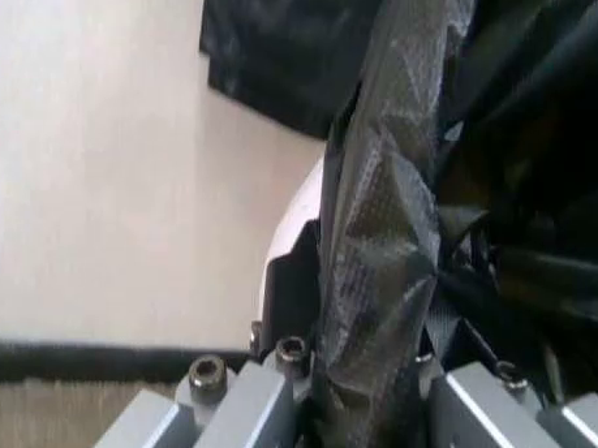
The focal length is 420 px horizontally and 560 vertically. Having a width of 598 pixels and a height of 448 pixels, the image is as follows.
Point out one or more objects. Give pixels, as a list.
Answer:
- glossy black film (378, 271)

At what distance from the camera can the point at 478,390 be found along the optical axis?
0.081 metres

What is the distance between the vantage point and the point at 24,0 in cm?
30.2

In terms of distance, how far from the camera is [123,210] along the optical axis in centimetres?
40.8

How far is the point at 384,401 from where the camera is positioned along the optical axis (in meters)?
0.084

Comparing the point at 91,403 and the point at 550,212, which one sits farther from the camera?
the point at 91,403

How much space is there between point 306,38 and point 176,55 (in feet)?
0.425

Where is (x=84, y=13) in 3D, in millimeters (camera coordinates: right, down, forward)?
(-160, -117, 314)

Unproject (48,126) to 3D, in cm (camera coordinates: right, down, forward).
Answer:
(-21.0, -6.1, 35.2)

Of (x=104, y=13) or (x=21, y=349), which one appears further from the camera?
(x=21, y=349)

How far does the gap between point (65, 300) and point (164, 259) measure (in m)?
0.116

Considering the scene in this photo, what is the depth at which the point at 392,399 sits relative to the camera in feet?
0.276

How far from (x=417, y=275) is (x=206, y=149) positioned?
0.332 m

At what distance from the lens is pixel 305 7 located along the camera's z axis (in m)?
0.258

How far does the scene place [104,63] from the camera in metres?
0.335

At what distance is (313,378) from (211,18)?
0.274 metres

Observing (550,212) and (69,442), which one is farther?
(69,442)

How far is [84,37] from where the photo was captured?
0.322 m
